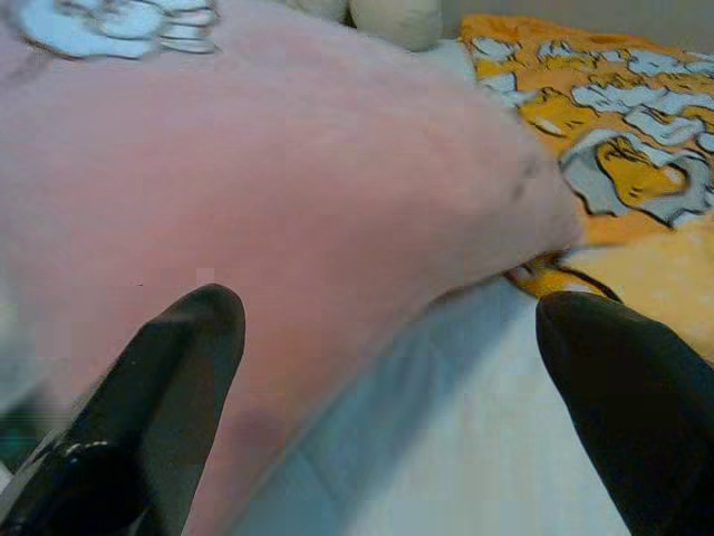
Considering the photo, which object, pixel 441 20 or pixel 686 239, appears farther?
pixel 441 20

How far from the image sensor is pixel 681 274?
0.329m

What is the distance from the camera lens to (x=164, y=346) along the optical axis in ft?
0.234

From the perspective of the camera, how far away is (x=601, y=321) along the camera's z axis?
8.2 centimetres

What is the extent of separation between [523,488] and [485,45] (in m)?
0.937

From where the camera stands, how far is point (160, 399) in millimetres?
63

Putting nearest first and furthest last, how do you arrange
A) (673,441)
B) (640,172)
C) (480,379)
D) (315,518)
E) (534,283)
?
(673,441)
(315,518)
(480,379)
(534,283)
(640,172)

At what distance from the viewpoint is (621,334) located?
76 millimetres

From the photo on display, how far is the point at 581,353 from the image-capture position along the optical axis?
88 mm

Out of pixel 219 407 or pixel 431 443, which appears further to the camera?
pixel 431 443

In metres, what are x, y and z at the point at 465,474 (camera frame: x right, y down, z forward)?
(0.060, 0.112, 0.243)

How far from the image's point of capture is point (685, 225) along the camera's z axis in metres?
0.378

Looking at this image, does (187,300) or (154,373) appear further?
(187,300)

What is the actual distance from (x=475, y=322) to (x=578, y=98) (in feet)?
1.809

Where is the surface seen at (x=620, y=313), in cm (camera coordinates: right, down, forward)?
(4.8, 0.9, 8.2)

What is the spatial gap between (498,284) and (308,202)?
235 millimetres

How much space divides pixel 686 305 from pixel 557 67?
0.678m

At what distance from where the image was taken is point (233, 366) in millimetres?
99

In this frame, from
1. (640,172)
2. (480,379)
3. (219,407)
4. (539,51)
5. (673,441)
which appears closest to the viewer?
(673,441)

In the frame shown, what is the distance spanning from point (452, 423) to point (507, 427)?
0.032m

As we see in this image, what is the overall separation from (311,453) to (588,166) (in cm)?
42.1

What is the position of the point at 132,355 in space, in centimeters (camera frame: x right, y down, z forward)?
(-3.4, 1.4, 7.1)

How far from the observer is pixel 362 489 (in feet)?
0.773
